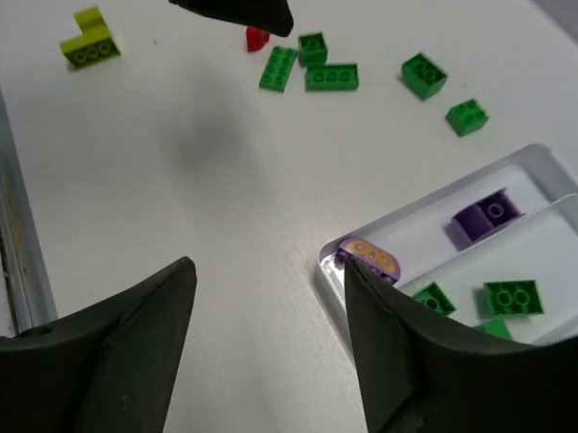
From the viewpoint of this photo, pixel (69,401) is 6.3 centimetres away.
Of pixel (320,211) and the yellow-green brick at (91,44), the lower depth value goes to pixel (320,211).
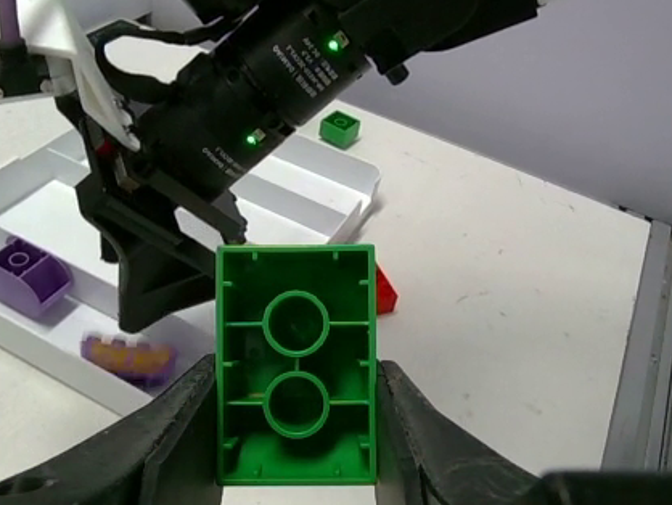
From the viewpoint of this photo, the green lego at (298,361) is 13.0 centimetres away.
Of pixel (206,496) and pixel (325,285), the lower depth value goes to pixel (206,496).
